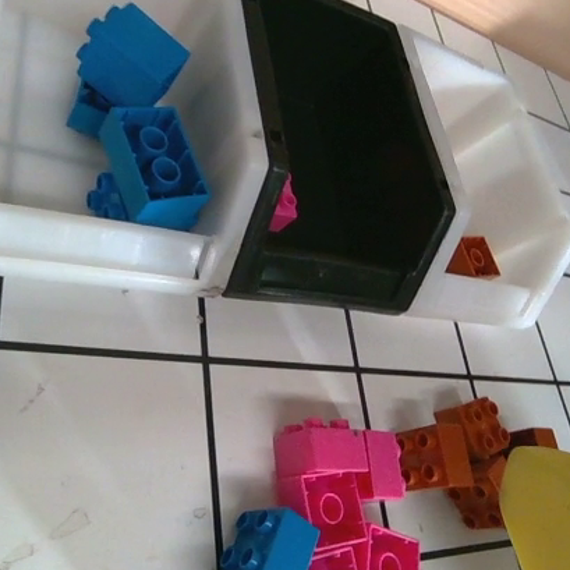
If the aim is to nudge the pink brick at x=308, y=448 so it ends up nearer the blue brick at x=162, y=186, should the gripper contact the pink brick at x=308, y=448 on its right or left side from the camera's perspective?
right
If the aim is to nudge the blue lego at x=265, y=569 so it ends up nearer the blue brick at x=162, y=186, should the gripper contact the blue lego at x=265, y=569 on its right or left side from the camera's perspective?
right
